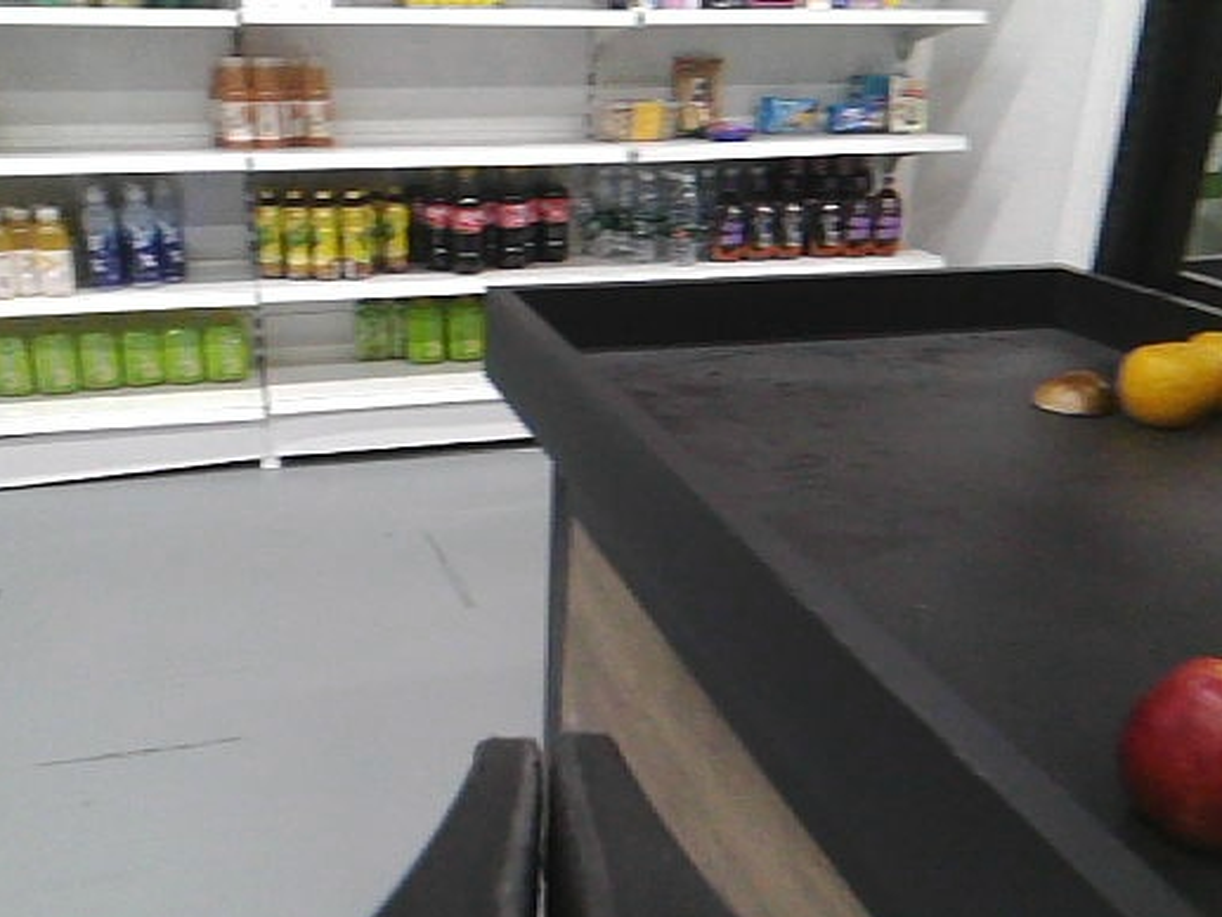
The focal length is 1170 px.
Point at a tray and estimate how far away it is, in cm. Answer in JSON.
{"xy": [925, 580], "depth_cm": 77.6}
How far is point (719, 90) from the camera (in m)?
3.123
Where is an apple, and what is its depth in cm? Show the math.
Position in the image: (1213, 733)
Edge pixels: (1209, 658), (1209, 847)
Span in the image = 847 - 658 = 189 px
Physical span ≈ 8.2 cm
Distance from the camera = focal length * physical span / span in the image = 1170 * 8.2 / 189 = 50.8 cm
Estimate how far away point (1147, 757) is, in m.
0.524
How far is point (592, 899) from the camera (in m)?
0.086
